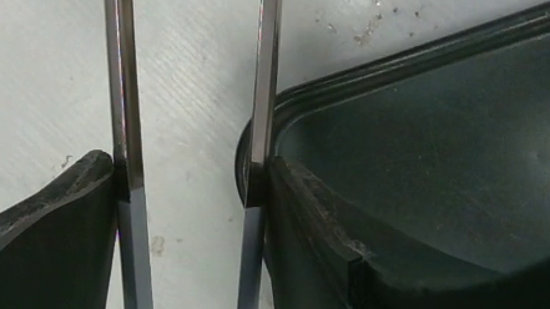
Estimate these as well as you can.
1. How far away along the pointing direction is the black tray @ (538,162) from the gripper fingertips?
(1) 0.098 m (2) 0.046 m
(2) 0.046 m
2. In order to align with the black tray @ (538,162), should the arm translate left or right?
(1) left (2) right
(2) right
